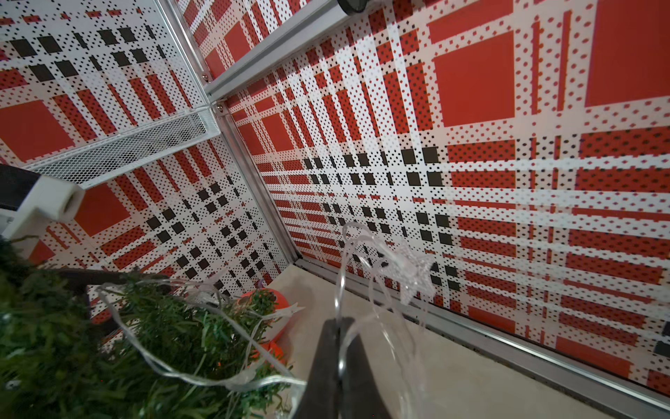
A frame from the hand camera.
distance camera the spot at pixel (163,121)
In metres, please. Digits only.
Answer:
0.467
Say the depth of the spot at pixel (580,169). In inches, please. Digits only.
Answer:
8.7
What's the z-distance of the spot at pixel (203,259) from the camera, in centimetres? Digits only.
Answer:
57.4
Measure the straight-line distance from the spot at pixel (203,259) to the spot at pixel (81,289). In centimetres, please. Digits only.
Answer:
41.2
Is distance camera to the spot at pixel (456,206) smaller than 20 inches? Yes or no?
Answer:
yes
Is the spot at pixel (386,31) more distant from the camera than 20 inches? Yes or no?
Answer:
no
